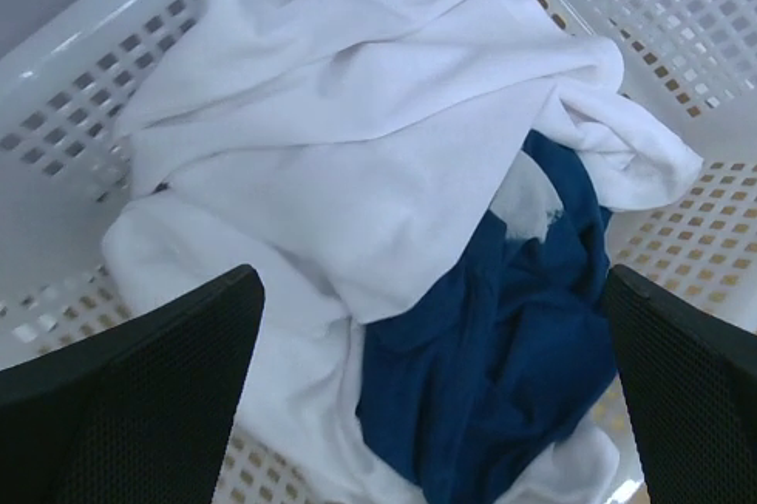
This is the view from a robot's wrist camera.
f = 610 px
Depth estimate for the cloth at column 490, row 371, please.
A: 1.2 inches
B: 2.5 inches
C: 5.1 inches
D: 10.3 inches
D
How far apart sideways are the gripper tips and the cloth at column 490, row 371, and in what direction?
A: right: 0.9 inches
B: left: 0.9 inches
A
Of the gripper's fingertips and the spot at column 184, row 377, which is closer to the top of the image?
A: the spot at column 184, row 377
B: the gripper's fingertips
B
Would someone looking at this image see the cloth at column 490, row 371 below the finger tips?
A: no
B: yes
B
